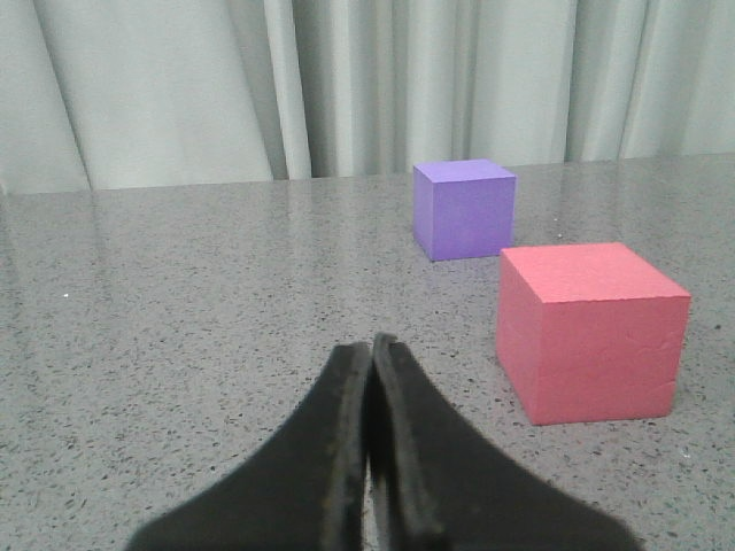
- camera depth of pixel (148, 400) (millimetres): 266
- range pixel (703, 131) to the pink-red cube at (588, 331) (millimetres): 622
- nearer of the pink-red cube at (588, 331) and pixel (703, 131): pink-red cube at (588, 331)
